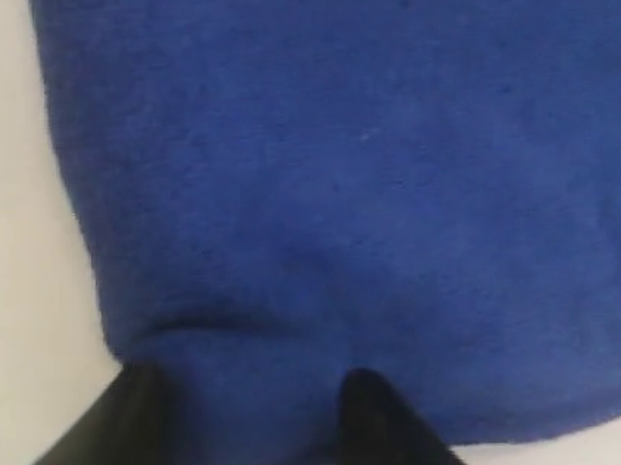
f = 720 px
The straight-line distance between the gripper tips and the blue towel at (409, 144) is 5.6 centimeters.
